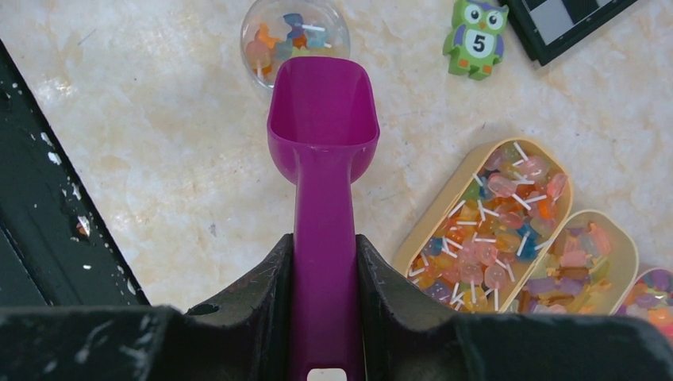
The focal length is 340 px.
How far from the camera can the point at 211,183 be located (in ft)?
1.008

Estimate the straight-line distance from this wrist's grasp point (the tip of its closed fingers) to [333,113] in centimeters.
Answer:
8.7

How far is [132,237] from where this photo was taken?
0.979 feet

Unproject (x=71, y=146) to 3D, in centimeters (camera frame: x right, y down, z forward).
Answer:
(-22.5, -3.9, 28.7)

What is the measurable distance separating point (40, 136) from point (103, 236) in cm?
9.6

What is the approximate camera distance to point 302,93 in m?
0.205

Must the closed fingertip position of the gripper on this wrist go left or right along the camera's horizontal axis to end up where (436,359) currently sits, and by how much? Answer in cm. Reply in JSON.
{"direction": "right", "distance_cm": 1.7}

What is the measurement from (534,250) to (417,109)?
17.1 cm

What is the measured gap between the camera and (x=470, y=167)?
0.316 metres

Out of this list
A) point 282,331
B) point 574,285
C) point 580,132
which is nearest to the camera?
point 282,331

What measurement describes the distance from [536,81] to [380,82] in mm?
168

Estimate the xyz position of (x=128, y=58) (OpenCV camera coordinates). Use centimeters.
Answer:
(-17.8, -11.5, 29.1)

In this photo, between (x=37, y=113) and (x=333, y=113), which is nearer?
(x=333, y=113)

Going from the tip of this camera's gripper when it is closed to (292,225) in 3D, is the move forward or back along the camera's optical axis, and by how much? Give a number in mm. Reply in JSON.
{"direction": "forward", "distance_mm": 172}

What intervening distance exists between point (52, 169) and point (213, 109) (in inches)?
5.56

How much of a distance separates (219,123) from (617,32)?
428 millimetres

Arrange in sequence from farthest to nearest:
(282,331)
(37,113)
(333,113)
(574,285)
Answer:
(574,285)
(37,113)
(333,113)
(282,331)

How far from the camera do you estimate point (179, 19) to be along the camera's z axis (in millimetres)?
296

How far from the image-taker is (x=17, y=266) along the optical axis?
10.93 inches

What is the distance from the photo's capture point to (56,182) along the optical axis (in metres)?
0.285

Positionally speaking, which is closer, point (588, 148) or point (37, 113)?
point (37, 113)

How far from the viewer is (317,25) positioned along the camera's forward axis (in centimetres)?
30.5

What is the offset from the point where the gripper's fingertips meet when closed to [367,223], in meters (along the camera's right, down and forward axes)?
(0.034, 0.009, 0.184)

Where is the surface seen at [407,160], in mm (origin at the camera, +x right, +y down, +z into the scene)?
(69, -31, 336)

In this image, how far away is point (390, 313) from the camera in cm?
6.8

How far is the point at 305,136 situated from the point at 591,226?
313mm
